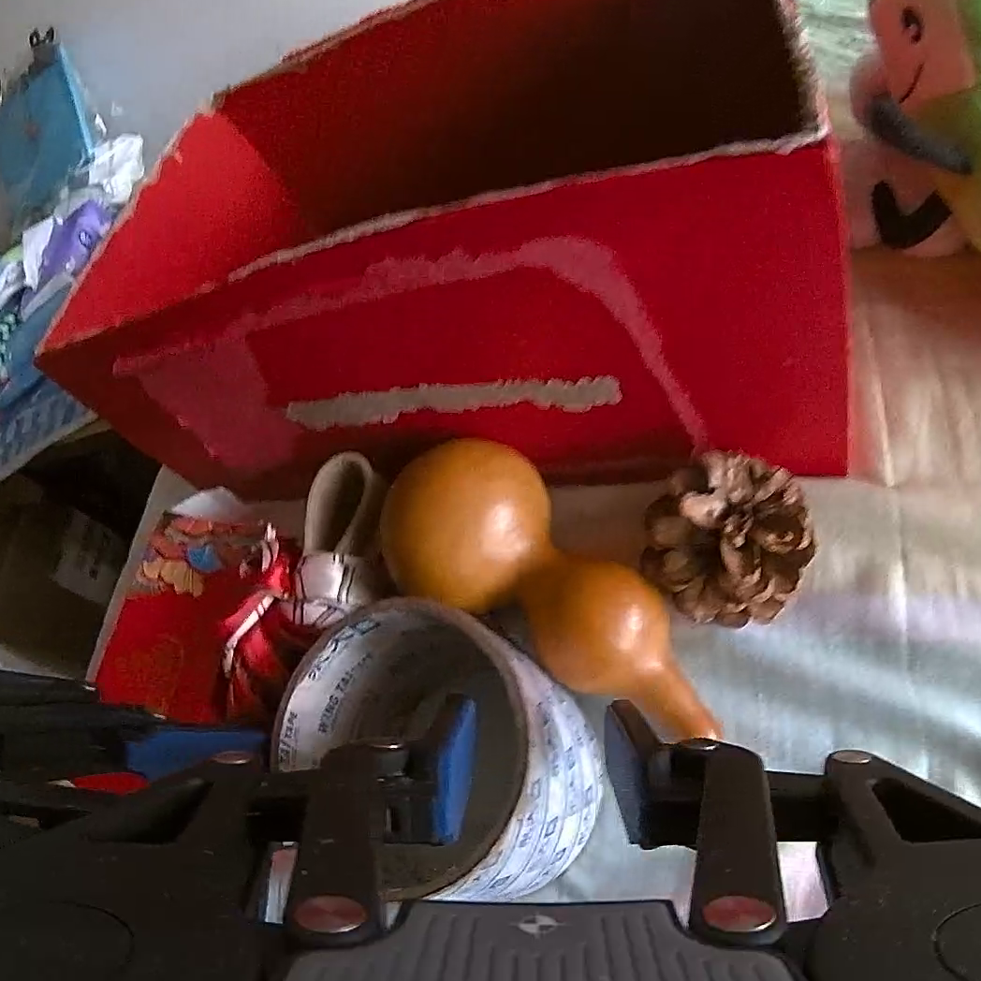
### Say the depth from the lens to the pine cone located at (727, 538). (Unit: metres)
0.184 m.

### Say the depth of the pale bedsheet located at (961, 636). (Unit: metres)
0.181 m.

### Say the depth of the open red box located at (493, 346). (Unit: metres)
0.185 m.

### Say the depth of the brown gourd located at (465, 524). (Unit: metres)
0.203 m.

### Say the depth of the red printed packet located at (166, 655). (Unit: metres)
0.238 m.

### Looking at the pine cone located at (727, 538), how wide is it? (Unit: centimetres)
4.8 cm.

